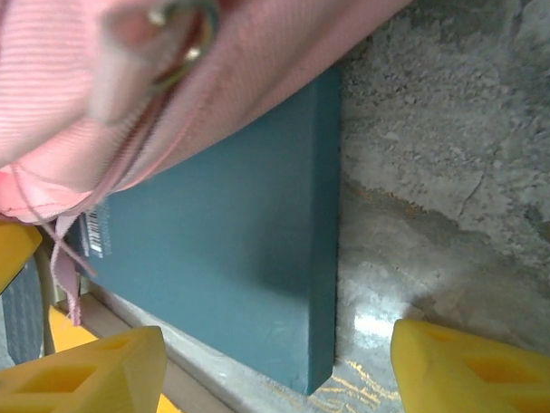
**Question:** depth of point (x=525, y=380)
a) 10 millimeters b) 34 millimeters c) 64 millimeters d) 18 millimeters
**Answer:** c

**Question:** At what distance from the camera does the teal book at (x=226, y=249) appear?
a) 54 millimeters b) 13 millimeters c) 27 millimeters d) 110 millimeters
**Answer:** d

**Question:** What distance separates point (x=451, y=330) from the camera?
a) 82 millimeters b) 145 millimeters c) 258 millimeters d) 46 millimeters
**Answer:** a

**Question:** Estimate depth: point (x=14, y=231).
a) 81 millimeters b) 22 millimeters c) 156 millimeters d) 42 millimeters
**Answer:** c

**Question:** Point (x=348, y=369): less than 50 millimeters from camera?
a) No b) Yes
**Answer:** a

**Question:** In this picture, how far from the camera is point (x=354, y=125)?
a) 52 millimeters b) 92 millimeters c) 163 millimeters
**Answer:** b

